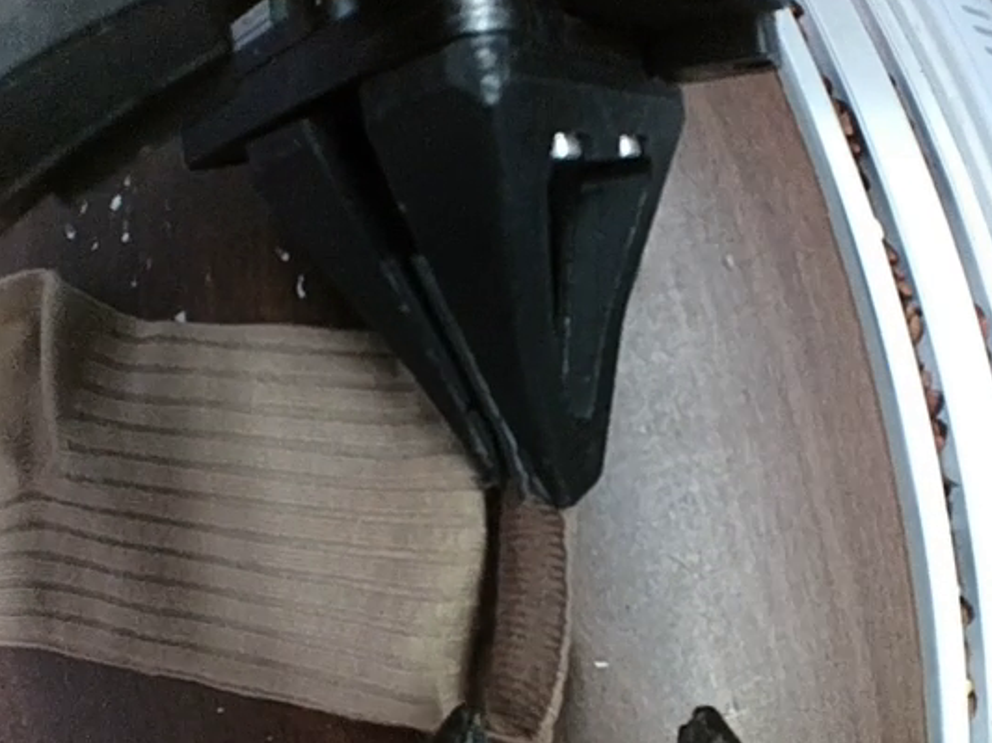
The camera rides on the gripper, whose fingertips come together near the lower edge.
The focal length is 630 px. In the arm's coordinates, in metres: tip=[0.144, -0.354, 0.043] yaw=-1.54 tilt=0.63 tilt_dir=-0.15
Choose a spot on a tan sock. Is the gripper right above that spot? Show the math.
Tan sock: at (237, 509)
Where the gripper would land: (569, 700)
Gap right in the image ~ -0.070 m
Gap up in the image ~ 0.036 m
Image right, in the arm's axes = (cos(yaw), sin(yaw)) = (cos(-1.54), sin(-1.54)) = (0.031, -1.000)
Image up, in the arm's axes = (-sin(yaw), cos(yaw)) = (1.000, 0.031)
Move = gap right * image right + gap up * image up = -0.070 * (0.031, -1.000) + 0.036 * (1.000, 0.031) = (0.034, 0.071) m
New position = tip + move = (0.144, -0.354) + (0.034, 0.071) = (0.178, -0.283) m
Distance to move = sqrt(0.034**2 + 0.071**2) = 0.079 m
Lined up (within 0.02 m)? 0.079 >= 0.02, so no
